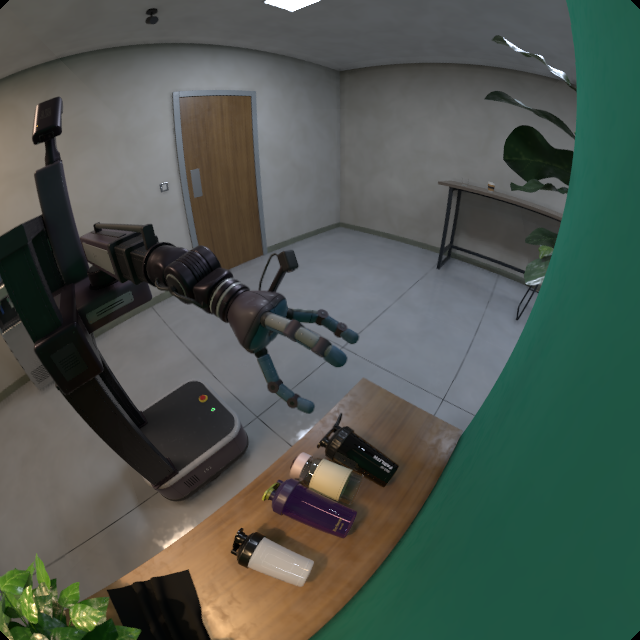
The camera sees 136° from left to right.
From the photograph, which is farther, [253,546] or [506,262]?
[506,262]

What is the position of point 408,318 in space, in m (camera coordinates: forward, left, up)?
(2.211, -0.755, 0.013)

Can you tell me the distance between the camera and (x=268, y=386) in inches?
14.02

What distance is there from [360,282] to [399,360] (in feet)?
3.79

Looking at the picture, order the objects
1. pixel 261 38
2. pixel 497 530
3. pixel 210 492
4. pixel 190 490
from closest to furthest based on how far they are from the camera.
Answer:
pixel 497 530 → pixel 190 490 → pixel 210 492 → pixel 261 38

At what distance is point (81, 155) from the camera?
4.272ft

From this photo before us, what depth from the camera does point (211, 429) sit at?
43.24 inches

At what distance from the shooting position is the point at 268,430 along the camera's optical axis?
54.21 inches

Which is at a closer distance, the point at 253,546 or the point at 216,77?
the point at 253,546

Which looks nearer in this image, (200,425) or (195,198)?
(200,425)

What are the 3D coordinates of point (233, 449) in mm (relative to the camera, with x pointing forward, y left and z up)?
(1114, 404, -605)

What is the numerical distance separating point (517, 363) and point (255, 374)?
158.2 centimetres

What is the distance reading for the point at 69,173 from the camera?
1290 mm

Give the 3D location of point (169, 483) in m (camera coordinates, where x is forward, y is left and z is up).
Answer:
(0.858, 0.630, -0.685)

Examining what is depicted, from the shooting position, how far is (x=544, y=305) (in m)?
0.31

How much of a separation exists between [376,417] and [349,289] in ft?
6.50

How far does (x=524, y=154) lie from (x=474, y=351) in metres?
1.69

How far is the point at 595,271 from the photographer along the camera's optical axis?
135 mm

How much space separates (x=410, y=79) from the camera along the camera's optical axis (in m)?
2.38

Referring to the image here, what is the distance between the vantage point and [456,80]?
2040 mm

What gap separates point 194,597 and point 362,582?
0.36 metres

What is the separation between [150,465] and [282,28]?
134.19 inches

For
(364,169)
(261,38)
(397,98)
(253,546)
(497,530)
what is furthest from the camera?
(364,169)
